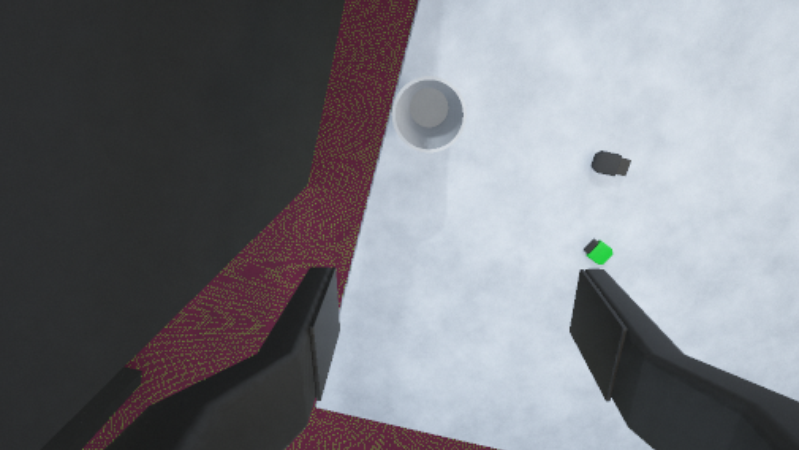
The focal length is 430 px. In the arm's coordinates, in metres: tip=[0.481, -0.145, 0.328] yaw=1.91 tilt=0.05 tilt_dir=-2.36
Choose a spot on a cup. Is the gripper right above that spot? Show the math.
Cup: at (429, 114)
Where the gripper would land: (434, 120)
Gap right in the image ~ -0.006 m
Gap up in the image ~ 0.005 m
Image right, in the arm's axes = (cos(yaw), sin(yaw)) = (cos(1.91), sin(1.91)) = (-0.333, 0.943)
Image up, in the arm's axes = (-sin(yaw), cos(yaw)) = (-0.943, -0.333)
Move = gap right * image right + gap up * image up = -0.006 * (-0.333, 0.943) + 0.005 * (-0.943, -0.333) = (-0.003, -0.007) m
Goal = tip + move = (0.481, -0.145) + (-0.003, -0.007) = (0.478, -0.152) m
Distance to move = sqrt((-0.003)**2 + (-0.007)**2) = 0.008 m
Lined up (within 0.02 m)? 0.008 < 0.02, so yes
